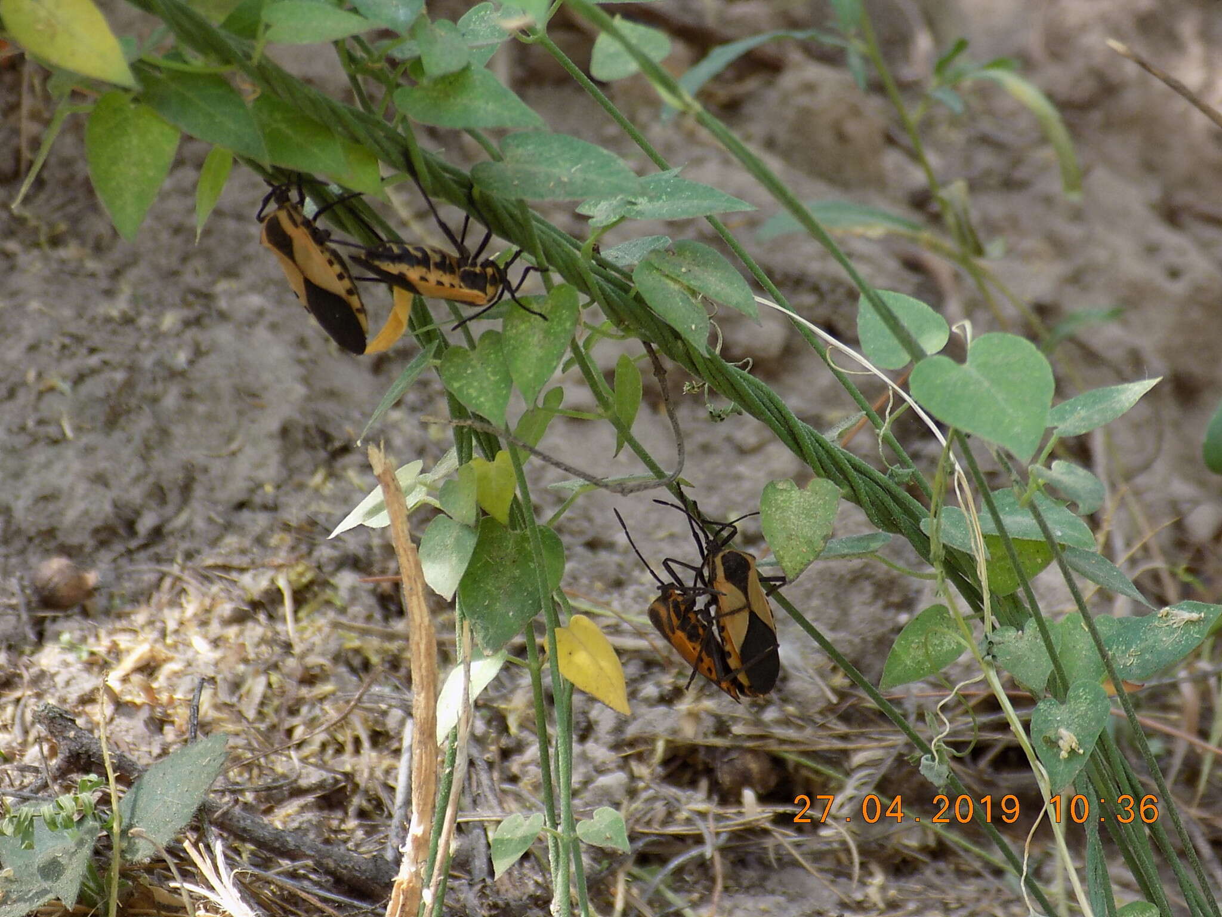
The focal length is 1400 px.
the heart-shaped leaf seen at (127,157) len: 1.9 cm
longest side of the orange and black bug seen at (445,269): 2.8 cm
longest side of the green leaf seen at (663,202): 2.4 cm
